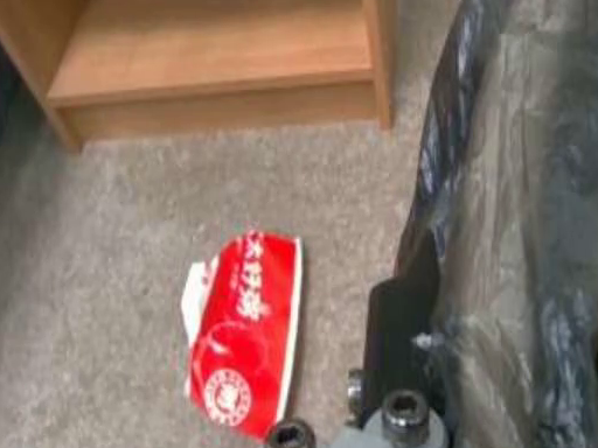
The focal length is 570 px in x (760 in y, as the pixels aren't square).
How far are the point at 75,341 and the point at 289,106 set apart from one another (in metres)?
0.300

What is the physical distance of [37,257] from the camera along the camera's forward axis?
707 mm

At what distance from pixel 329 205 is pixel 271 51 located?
0.498ft

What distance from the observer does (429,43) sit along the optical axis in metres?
0.730

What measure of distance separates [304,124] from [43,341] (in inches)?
13.09

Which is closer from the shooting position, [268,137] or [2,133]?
[268,137]

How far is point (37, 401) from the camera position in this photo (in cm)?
61.3

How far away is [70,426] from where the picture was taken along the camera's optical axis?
0.590 meters

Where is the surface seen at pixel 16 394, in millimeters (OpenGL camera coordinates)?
(-279, -131, -624)

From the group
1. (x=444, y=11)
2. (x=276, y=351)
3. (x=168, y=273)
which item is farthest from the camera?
(x=444, y=11)

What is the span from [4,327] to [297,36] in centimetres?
39.7

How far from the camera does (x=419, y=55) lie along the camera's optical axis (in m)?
0.723

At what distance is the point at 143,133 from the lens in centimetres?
75.7

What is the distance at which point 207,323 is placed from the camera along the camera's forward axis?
532mm

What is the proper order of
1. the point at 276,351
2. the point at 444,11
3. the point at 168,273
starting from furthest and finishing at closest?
the point at 444,11 → the point at 168,273 → the point at 276,351

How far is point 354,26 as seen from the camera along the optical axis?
67.1cm

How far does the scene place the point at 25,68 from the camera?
69.9 centimetres

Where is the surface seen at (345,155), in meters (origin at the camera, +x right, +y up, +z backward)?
(0.055, 0.057, -0.673)

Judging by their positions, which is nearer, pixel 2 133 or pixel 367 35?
pixel 367 35

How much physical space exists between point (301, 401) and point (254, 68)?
294 mm

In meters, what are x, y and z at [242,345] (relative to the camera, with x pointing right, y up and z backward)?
(-0.049, -0.084, -0.535)

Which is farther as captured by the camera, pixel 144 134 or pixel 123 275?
pixel 144 134

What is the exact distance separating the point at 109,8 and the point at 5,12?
0.138m
